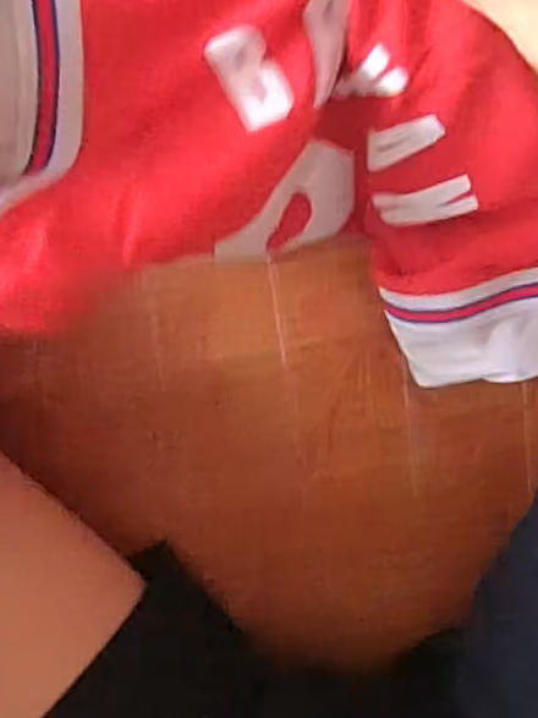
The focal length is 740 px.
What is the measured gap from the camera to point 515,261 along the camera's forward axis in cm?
31.8

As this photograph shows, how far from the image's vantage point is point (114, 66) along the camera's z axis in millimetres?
230

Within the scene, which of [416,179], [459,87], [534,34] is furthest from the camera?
[416,179]

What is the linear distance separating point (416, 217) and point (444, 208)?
1.2 centimetres

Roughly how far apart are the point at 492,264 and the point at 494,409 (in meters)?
0.095

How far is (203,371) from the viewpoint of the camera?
373 mm

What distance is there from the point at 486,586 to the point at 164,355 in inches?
7.83

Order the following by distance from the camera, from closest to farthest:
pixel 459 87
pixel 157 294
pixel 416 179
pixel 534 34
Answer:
pixel 534 34
pixel 459 87
pixel 416 179
pixel 157 294

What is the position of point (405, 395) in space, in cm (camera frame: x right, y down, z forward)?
(6.9, 1.9, 37.9)

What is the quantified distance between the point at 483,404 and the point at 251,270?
13.8 cm

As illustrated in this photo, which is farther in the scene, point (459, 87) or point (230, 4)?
point (459, 87)

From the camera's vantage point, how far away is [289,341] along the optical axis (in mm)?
368

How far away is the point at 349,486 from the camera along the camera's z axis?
0.392m

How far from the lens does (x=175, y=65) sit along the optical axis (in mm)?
232

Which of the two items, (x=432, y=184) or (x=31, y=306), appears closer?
(x=31, y=306)

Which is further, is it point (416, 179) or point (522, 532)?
point (522, 532)

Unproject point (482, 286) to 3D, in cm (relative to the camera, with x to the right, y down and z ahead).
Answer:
(9.2, -3.1, 32.3)

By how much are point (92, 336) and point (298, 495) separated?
134 mm

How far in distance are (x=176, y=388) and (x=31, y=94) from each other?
0.174m

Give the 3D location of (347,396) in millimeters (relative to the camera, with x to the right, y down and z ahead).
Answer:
(40, 19, 377)

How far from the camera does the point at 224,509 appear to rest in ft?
1.286

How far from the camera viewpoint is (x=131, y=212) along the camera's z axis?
22.1 centimetres

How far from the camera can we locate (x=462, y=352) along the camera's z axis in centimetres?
33.3
